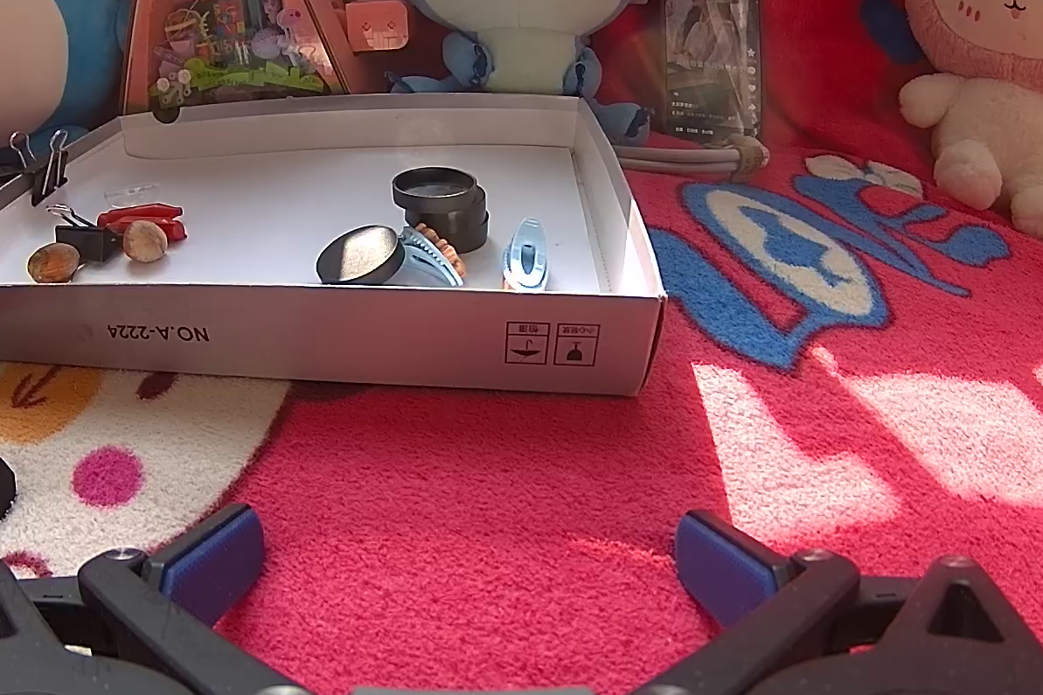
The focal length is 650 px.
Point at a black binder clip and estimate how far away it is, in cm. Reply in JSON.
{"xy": [87, 240], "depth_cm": 25.2}
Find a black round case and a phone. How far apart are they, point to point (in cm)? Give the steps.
Black round case: at (441, 207), depth ≈ 24.5 cm
Phone: at (710, 35), depth ≈ 39.7 cm
Difference in the image plane ≈ 24.6 cm
Depth difference = 39.7 - 24.5 = 15.2 cm
Distance = √(difference in the image plane² + depth difference²) = √(24.6² + 15.2²) = 28.9 cm
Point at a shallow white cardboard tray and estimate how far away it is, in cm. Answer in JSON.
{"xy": [308, 350], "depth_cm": 18.8}
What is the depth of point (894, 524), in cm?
14.9
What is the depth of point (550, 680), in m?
0.124
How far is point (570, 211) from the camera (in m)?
0.298
